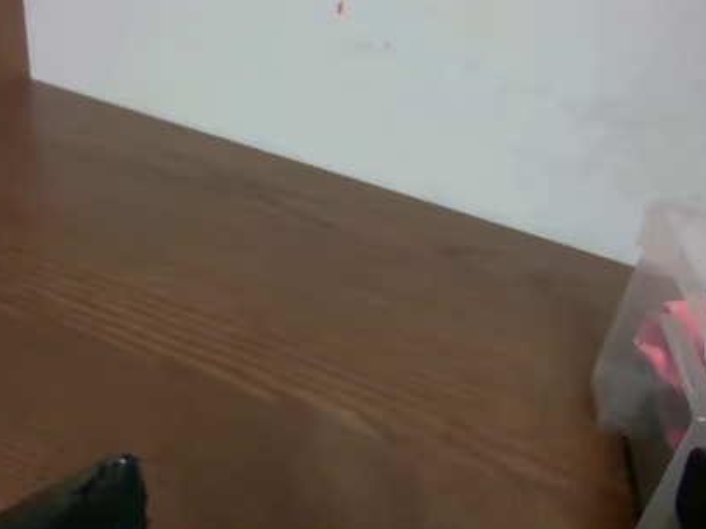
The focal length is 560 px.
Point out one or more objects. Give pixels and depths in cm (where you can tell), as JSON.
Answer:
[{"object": "white wall", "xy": [535, 90], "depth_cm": 55.6}, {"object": "container", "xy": [654, 401]}]

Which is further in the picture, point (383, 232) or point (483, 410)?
point (383, 232)

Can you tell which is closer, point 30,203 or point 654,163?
point 30,203

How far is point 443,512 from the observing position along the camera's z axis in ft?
0.937

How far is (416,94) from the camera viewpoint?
0.591m

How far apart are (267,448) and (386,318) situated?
153 mm

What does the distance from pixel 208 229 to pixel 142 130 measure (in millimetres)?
217

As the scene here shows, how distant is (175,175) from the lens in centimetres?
55.3

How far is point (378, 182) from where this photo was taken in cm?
64.4

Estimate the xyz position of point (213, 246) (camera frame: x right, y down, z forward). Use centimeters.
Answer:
(-11.0, -1.4, 46.1)

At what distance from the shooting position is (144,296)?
1.276 feet

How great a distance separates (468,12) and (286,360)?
0.389 m

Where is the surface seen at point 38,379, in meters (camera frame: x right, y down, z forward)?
(-0.167, 0.062, 0.311)

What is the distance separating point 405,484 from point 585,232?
0.413 m

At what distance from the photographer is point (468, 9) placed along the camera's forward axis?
54.3 cm

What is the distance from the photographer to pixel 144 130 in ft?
2.077

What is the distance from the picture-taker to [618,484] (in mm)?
323

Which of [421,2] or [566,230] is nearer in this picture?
[421,2]
